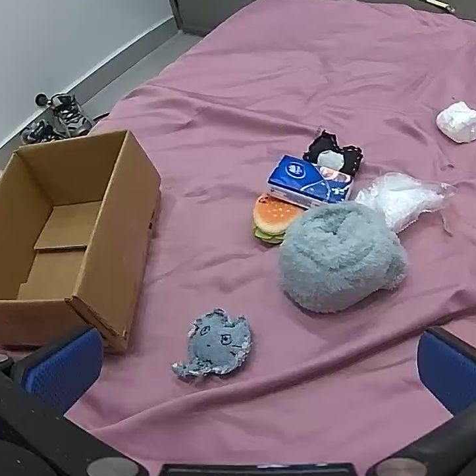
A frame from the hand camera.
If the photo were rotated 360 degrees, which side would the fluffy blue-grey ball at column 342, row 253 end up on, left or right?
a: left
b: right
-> b
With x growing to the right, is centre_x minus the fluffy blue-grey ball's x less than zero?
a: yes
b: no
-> a
